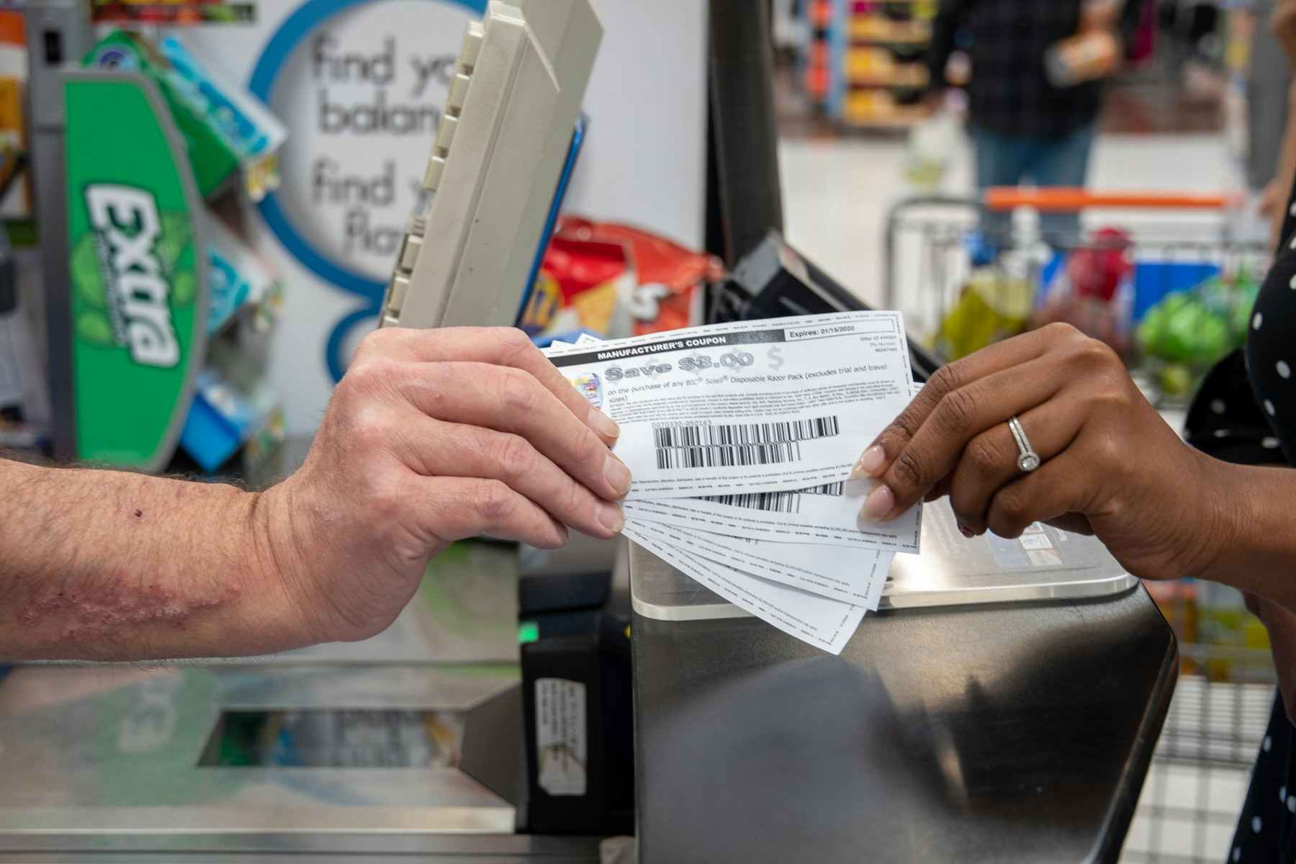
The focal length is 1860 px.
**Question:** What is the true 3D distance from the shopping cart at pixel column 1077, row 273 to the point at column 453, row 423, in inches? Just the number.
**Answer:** 74.3

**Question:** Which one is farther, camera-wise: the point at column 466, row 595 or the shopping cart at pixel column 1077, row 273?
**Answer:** shopping cart at pixel column 1077, row 273

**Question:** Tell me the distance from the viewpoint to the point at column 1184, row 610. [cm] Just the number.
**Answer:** 286.6

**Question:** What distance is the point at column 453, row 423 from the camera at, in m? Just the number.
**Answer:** 1.604

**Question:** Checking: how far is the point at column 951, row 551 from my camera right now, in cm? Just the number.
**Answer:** 173.6

